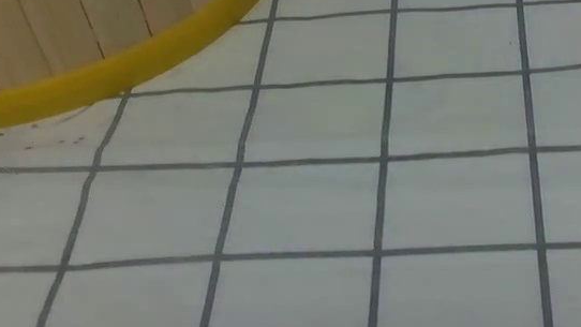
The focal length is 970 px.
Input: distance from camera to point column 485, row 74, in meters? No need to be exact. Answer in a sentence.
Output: The distance between the lens and point column 485, row 74 is 0.33 m.
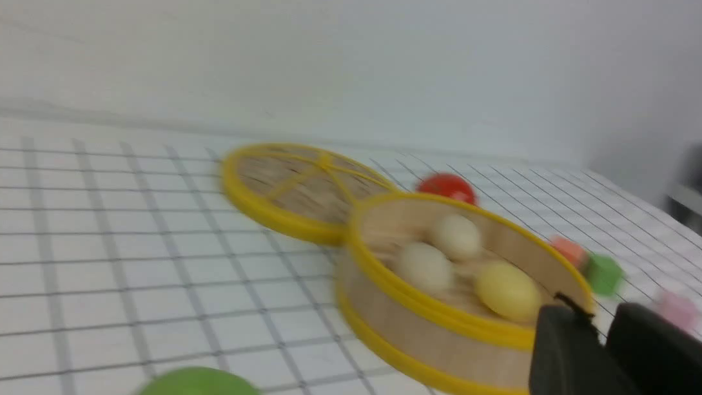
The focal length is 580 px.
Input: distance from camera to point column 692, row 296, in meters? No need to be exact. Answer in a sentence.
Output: The distance between the lens and point column 692, row 296 is 0.73 m.
